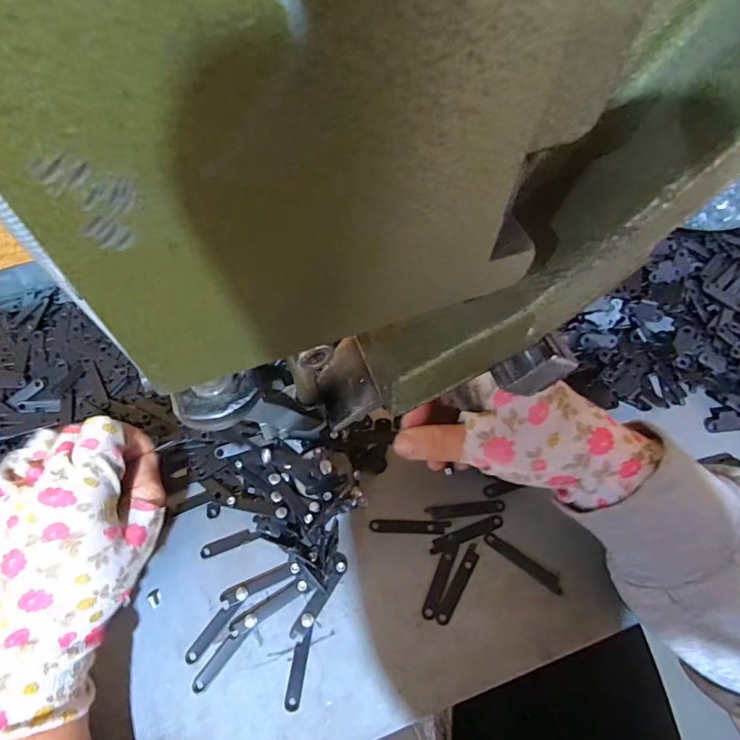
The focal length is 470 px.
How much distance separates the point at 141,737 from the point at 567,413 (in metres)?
0.299

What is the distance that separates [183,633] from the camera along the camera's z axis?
273mm

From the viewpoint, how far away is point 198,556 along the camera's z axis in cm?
29.7

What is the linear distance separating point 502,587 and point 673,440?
16.9 cm

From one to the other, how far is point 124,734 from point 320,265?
1.010 ft

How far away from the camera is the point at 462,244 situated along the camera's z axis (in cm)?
10.1

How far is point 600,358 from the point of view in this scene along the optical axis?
1.201 ft

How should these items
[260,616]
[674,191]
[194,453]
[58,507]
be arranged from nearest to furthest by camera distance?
[674,191] < [58,507] < [260,616] < [194,453]

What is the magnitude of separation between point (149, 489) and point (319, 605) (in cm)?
12.8

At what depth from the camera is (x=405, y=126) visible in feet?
0.236

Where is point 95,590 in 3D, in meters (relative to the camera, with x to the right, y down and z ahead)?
(-0.136, 0.109, 0.214)

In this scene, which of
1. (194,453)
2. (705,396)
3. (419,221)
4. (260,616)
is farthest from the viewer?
(705,396)

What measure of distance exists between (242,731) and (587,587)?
0.739 feet

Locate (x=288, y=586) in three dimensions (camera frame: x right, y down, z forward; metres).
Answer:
(-0.053, 0.140, 0.288)

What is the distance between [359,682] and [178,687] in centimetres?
10.8

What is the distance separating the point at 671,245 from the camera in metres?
0.406

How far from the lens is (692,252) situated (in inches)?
16.04

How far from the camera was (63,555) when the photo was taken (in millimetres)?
207

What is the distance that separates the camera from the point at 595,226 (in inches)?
4.85

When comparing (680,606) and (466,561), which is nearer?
(680,606)

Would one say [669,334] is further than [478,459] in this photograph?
Yes

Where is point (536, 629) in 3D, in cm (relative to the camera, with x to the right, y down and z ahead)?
(10.0, 16.0, 28.3)

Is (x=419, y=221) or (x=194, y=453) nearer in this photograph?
(x=419, y=221)
